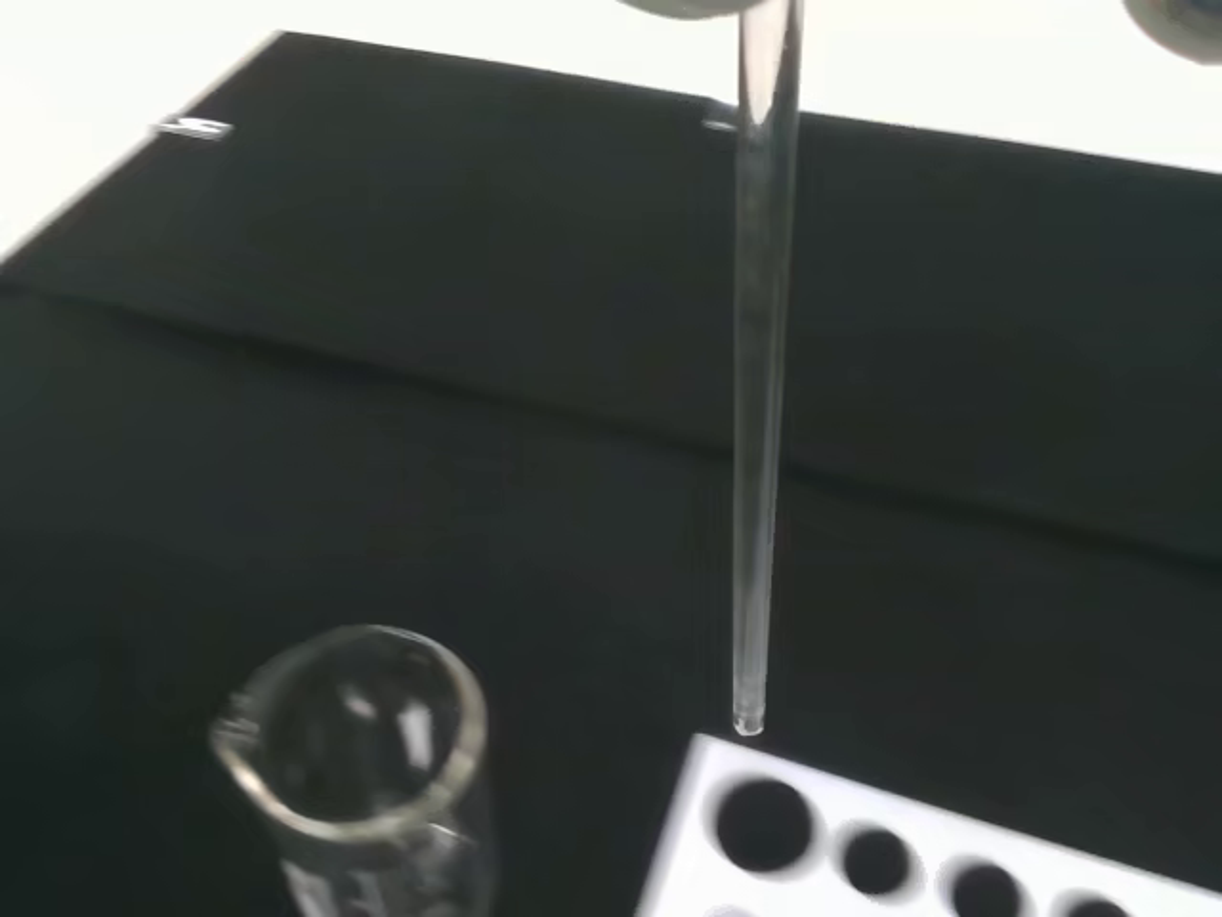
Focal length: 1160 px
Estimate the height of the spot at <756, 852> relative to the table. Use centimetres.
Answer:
It's 8.4 centimetres up.
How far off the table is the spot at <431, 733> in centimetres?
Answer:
It's 6.0 centimetres up.
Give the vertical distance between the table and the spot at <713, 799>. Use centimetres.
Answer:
Its height is 8.4 centimetres.
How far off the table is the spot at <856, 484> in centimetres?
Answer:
It's 0.0 centimetres up.
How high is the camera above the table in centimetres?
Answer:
It's 38.1 centimetres up.
